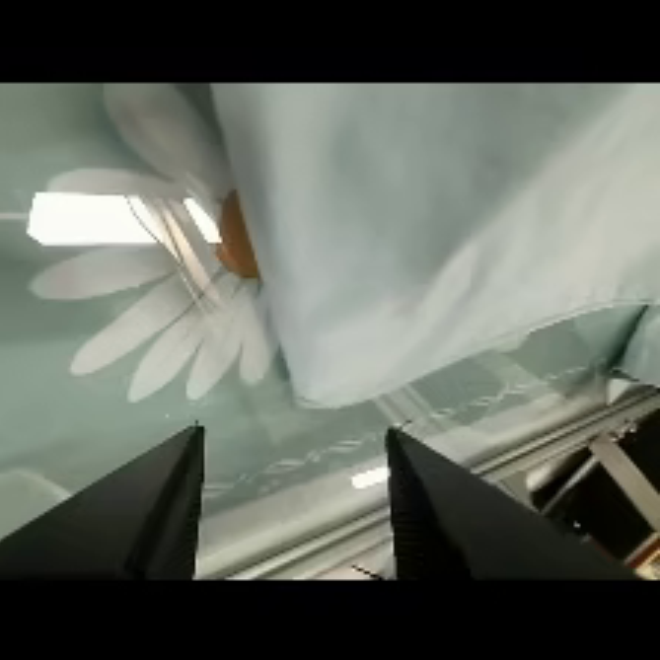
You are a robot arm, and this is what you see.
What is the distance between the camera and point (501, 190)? 24.0 cm.
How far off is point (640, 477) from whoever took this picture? 60.5 cm.
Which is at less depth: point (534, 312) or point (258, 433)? Point (258, 433).
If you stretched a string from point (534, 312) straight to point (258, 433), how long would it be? 13.9 cm.
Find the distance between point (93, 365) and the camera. 17.2 cm.
